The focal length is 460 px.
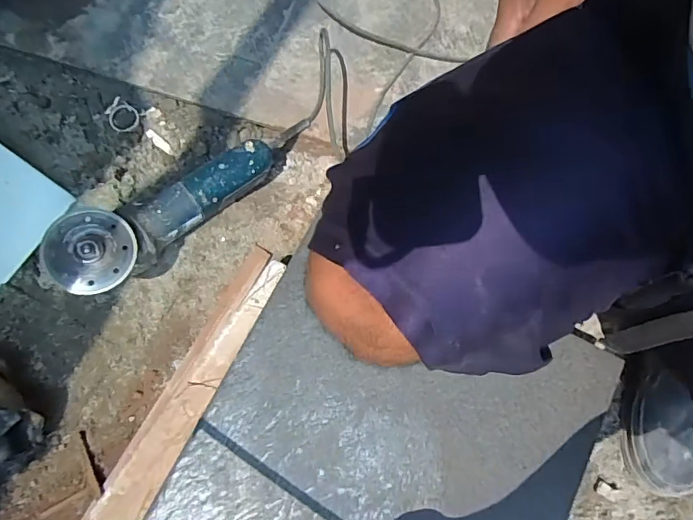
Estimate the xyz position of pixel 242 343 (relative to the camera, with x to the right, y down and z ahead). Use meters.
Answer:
(-0.120, 0.096, 0.529)

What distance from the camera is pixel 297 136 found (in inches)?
24.80

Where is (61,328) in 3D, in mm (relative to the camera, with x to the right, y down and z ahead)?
(-370, 89, 597)

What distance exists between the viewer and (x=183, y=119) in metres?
0.681

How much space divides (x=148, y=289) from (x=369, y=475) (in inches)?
14.19

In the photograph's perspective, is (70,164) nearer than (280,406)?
No

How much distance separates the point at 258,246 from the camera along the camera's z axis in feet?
2.024

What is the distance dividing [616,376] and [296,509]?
38.9cm

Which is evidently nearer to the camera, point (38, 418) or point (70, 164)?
point (38, 418)

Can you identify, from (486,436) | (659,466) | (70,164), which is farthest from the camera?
(70,164)

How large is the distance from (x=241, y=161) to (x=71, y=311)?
29.7 cm

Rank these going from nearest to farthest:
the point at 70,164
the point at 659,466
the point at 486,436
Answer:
the point at 486,436 < the point at 659,466 < the point at 70,164

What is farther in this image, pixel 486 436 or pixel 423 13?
pixel 423 13

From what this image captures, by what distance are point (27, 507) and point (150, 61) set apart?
0.610 m

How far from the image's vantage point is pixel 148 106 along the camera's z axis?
0.691 meters

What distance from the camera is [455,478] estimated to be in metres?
0.495

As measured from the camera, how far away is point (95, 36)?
668 millimetres

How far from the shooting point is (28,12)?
26.75 inches

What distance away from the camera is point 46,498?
1.859ft

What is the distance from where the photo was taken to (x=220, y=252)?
61.3cm

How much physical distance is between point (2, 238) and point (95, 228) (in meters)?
0.185

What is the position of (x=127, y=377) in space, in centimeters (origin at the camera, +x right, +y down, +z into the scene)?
(-28.5, 15.2, 59.7)

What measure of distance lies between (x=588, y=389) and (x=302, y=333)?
33.4 cm
